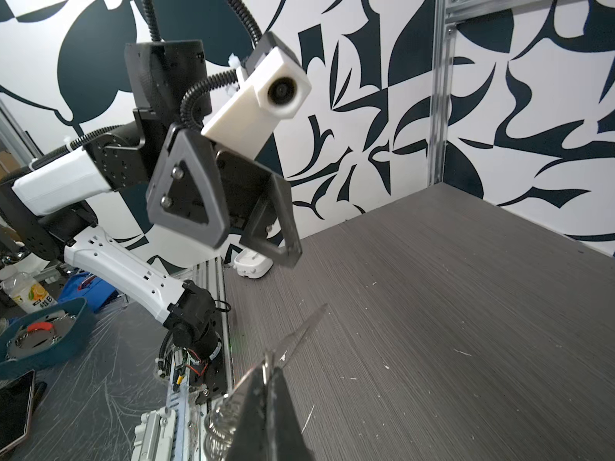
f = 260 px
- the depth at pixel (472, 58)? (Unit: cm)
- ~69.6 cm
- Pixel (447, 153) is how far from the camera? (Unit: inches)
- ~33.6 in
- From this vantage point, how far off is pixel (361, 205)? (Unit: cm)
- ~88.2 cm
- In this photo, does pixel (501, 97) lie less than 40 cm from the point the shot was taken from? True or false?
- false
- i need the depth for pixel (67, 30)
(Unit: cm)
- ~44.1 cm
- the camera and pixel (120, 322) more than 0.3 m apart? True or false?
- true
